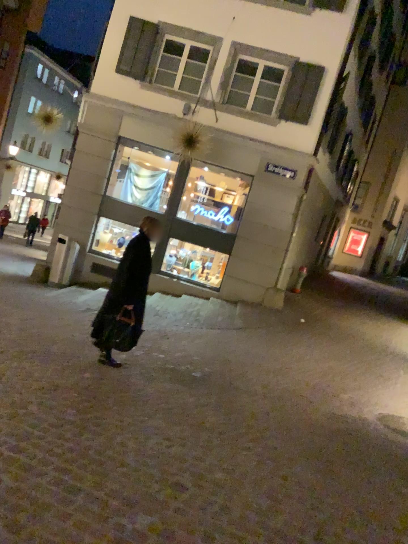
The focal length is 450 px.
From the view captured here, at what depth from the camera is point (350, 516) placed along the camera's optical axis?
8.88 feet

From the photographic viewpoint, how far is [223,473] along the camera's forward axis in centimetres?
282

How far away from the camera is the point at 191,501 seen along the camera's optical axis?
96.0 inches

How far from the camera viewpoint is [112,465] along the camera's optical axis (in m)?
2.62

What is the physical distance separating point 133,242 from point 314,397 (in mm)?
2545

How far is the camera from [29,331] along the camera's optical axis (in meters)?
4.93

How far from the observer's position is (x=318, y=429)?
158 inches

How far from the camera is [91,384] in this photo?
385cm

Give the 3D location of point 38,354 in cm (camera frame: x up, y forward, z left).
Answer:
(-84, 430, 157)

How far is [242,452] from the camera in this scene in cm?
319

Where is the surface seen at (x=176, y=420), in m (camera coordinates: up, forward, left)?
(-1.19, 3.49, 0.21)

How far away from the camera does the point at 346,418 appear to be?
4480 millimetres

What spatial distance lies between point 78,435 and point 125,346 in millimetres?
1665

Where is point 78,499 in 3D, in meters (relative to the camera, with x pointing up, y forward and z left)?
(-1.15, 2.23, 0.61)

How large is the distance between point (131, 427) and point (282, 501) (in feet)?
3.71
